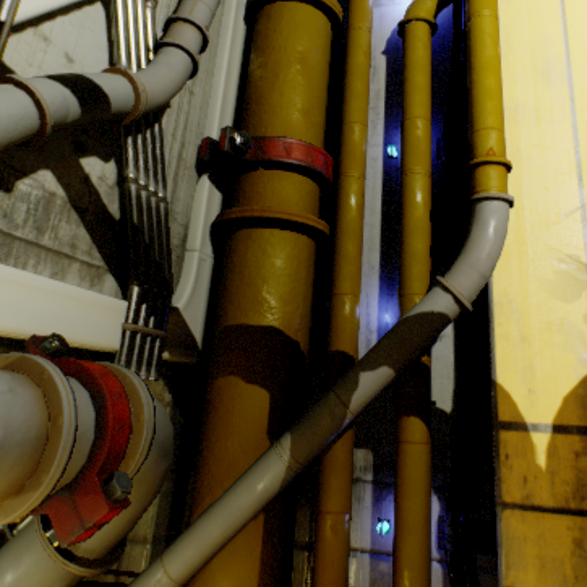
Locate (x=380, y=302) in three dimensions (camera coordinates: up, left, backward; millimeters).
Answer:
(-52, -745, -4344)

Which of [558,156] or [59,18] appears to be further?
[558,156]

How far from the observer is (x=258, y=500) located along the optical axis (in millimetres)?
3529

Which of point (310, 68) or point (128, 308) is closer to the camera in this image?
point (128, 308)

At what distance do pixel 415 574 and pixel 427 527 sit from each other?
10.7 inches

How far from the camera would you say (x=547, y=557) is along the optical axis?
10.7 feet

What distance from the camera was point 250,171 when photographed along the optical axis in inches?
165

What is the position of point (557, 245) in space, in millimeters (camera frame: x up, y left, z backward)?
(349, -1894, -3529)

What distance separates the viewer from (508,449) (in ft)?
11.2

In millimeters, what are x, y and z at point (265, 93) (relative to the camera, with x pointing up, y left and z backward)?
(1731, 233, -4295)

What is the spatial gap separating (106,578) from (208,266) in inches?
91.1

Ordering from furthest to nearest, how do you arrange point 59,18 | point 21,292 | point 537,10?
point 537,10 → point 59,18 → point 21,292

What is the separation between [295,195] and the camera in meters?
4.14

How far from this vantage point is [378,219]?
449 cm

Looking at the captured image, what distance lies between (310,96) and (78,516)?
11.2ft

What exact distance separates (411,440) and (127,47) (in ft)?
10.4

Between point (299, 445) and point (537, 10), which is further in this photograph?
point (537, 10)

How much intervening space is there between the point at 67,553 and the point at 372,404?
2.18 m

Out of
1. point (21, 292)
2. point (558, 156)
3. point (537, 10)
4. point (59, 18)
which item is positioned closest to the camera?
point (21, 292)

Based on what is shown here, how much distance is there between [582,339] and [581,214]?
0.89 m

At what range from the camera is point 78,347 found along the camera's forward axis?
10.9 ft

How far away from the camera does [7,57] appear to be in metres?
2.58

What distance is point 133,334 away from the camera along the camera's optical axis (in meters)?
3.41
